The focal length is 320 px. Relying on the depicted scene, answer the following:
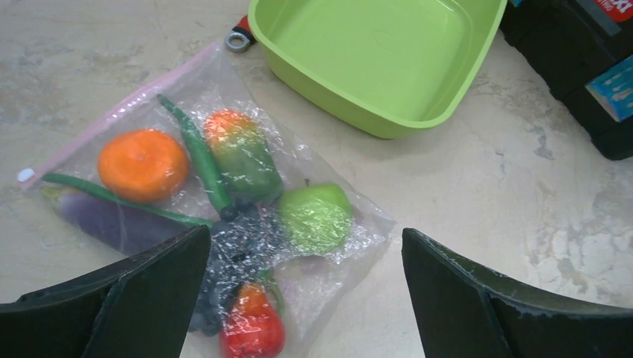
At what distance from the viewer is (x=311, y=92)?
0.39 meters

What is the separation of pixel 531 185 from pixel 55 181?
596 millimetres

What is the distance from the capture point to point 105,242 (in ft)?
1.03

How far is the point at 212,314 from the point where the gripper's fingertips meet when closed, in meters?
0.19

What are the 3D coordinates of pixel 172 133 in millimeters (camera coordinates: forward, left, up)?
(359, 166, 52)

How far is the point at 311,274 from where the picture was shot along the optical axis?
35.9 centimetres

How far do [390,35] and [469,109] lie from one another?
0.17 meters

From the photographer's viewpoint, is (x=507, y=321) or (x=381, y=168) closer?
(x=507, y=321)

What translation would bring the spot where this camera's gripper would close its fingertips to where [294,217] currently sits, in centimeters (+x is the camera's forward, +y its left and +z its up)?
(16.4, 1.8, -1.1)

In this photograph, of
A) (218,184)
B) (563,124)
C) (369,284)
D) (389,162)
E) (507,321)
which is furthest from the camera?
(563,124)

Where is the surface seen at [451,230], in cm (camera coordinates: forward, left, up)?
(40.8, -16.6, -6.3)

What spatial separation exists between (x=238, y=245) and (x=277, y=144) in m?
0.13

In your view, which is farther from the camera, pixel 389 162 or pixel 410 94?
pixel 410 94

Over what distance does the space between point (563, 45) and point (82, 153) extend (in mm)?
660

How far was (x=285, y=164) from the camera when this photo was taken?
0.38m

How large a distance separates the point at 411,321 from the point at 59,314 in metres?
0.36

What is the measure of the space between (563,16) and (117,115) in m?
0.61

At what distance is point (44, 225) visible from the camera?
0.33 metres

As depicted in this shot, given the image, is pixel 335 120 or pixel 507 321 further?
pixel 335 120

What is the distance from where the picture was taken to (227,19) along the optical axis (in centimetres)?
46.5

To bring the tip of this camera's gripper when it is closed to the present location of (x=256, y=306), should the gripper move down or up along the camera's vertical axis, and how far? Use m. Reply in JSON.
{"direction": "down", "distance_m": 0.093}

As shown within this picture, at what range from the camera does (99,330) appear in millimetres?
73

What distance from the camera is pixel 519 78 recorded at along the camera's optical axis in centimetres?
52.5

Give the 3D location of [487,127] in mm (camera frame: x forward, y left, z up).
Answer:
(478, -248, 80)

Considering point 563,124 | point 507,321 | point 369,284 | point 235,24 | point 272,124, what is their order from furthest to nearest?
point 563,124, point 235,24, point 272,124, point 369,284, point 507,321

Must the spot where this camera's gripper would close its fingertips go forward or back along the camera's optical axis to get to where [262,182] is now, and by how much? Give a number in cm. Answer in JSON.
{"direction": "forward", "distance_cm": 19.4}

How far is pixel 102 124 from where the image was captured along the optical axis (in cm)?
37.6
